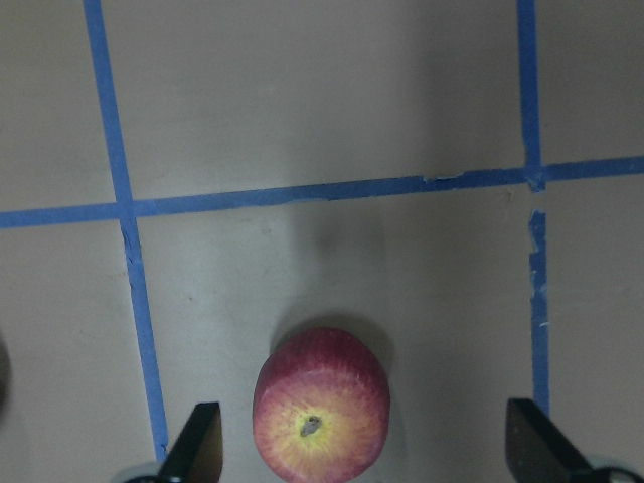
The left/right displacement of the apple relative to the tool tip is 0.015 meters to the left.
The approach depth from the fingertips to the apple is about 0.063 meters.
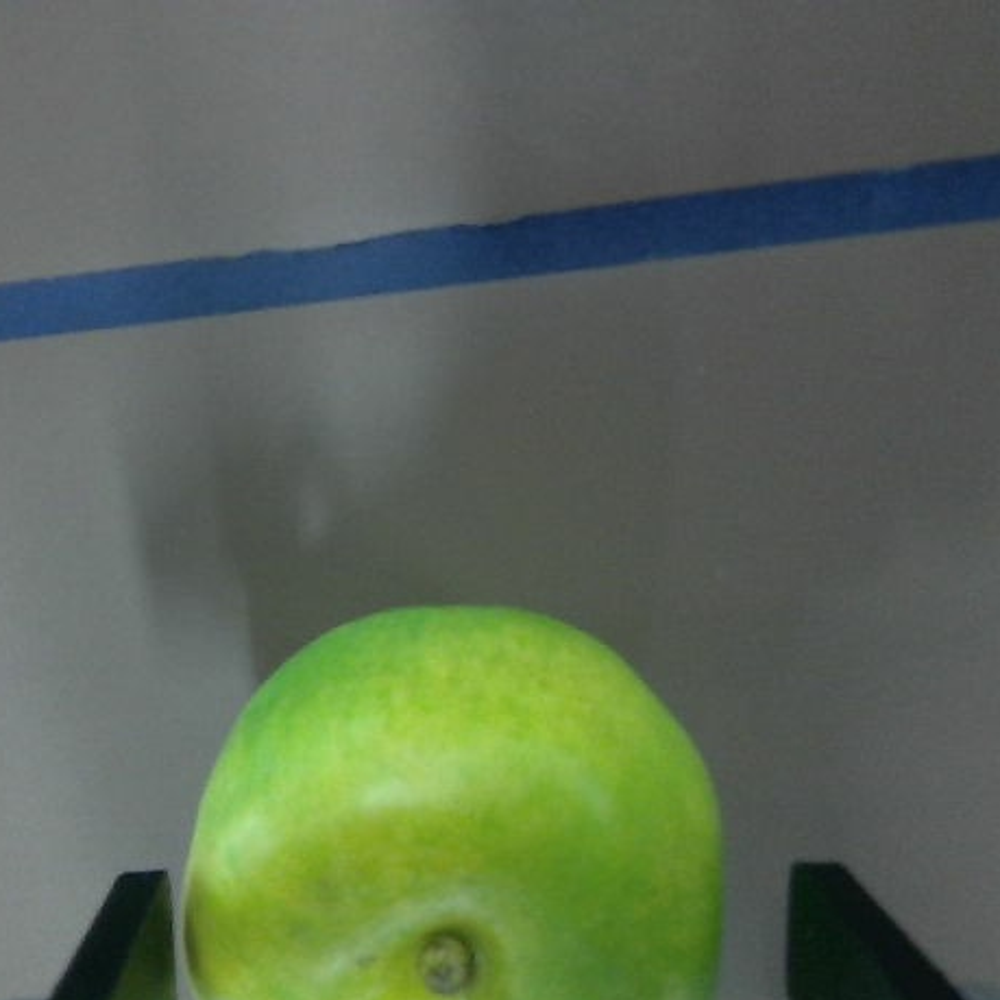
The left/right displacement of the green apple relative to the tool tip is 0.005 meters to the left.
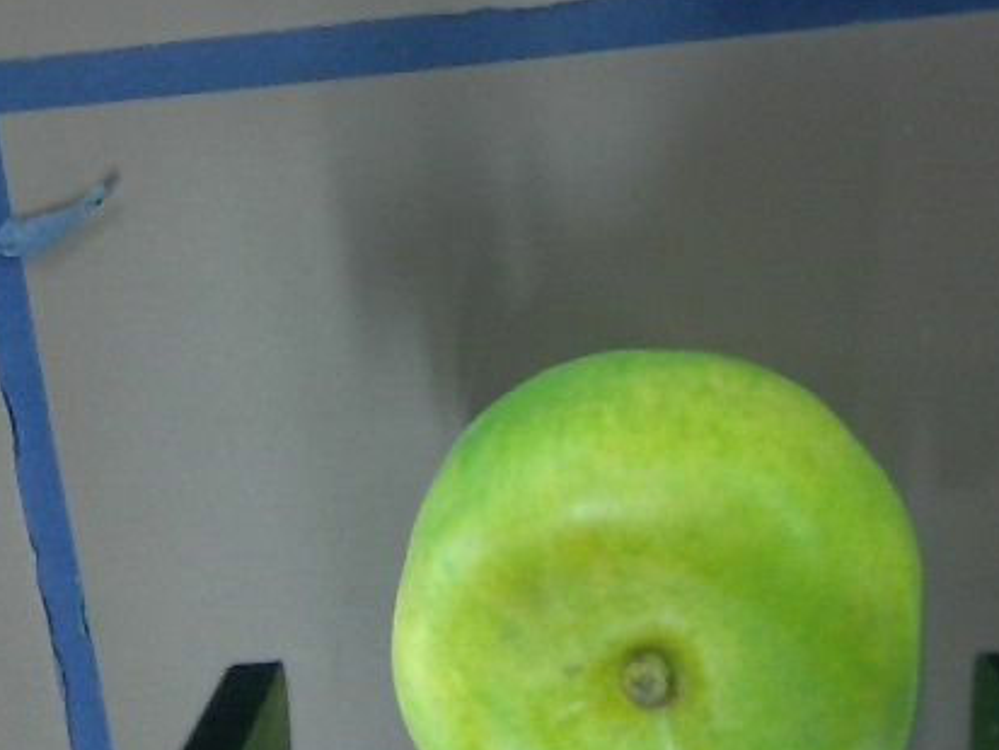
The left/right displacement of the apple relative to the tool tip is 0.004 meters to the right.
